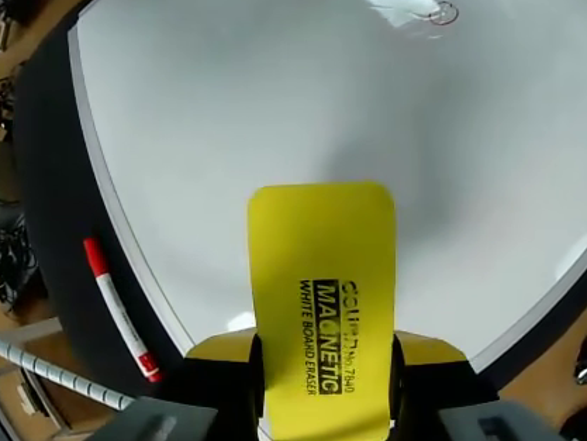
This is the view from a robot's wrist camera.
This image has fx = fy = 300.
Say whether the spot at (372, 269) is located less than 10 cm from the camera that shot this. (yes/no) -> yes
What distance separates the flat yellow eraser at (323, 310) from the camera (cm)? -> about 8.8 cm
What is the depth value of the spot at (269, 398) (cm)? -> about 8.9 cm
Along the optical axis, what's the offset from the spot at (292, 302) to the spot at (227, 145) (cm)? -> about 12.9 cm
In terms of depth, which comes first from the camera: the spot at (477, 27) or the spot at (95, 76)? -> the spot at (477, 27)
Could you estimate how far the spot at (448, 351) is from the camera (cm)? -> about 7.7 cm
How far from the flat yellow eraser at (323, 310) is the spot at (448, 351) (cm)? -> about 4.2 cm
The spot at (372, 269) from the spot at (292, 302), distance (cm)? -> about 2.6 cm
